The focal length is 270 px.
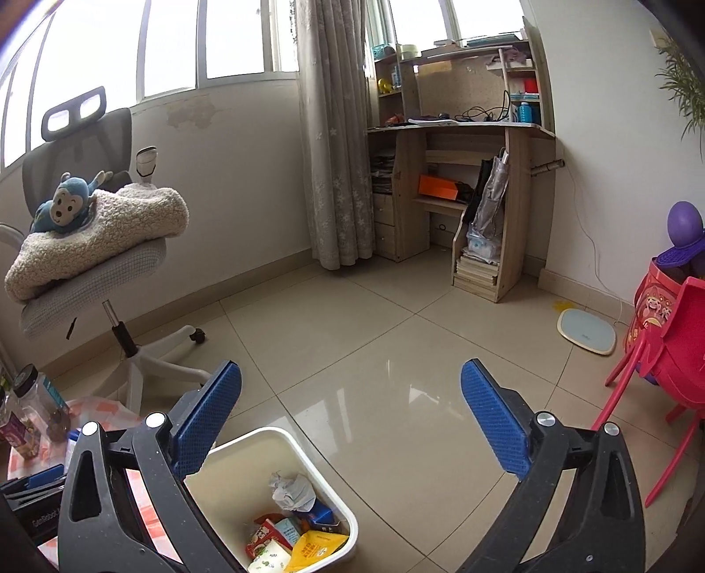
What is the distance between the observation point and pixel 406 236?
1.432 metres

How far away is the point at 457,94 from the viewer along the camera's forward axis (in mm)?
1110

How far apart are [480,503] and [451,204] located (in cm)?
121.4

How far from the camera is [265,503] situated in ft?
1.240

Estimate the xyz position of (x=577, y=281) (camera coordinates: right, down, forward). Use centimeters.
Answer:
(98.7, -2.9, 88.8)

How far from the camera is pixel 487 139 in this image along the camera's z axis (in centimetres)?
103.7

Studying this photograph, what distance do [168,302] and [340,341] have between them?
90.0 centimetres

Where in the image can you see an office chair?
[110, 276]

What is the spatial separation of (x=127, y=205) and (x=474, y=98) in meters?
1.512

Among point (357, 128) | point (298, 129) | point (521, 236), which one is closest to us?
point (521, 236)

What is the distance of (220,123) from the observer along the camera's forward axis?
39.52 inches

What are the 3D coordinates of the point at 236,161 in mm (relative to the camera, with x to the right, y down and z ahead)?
(-562, -612, 1127)

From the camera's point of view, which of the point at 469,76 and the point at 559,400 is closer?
the point at 559,400

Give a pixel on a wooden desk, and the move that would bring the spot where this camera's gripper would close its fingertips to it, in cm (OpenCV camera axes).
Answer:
[458,176], offset (55.3, -62.3, 113.4)

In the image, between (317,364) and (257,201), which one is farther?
(257,201)

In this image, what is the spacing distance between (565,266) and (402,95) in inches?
49.10

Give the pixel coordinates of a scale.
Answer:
(586,331)

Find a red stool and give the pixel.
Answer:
(669, 347)

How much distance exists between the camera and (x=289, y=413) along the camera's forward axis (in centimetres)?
67.4

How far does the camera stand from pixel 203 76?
84.4 centimetres

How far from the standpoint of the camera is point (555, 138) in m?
0.747
